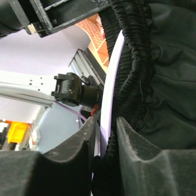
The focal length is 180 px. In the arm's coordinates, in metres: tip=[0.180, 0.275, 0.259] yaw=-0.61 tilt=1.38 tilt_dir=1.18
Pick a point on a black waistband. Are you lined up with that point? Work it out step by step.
Black waistband: at (136, 61)
Going straight down, the gripper lands at: (105, 119)
Gap right in the image ≈ 0.020 m
Gap up in the image ≈ 0.058 m
Image right, in the arm's axes = (cos(yaw), sin(yaw)) = (cos(-0.61), sin(-0.61)) = (0.820, -0.573)
Image up, in the arm's axes = (-sin(yaw), cos(yaw)) = (0.573, 0.820)
Move = gap right × image right + gap up × image up = 0.020 × (0.820, -0.573) + 0.058 × (0.573, 0.820) = (0.050, 0.036) m
New position = tip + move = (0.180, 0.275) + (0.050, 0.036) = (0.230, 0.311) m
Length of the move = √(0.050² + 0.036²) = 0.062 m
Lined up (within 0.02 m)? 0.062 ≥ 0.02, so no
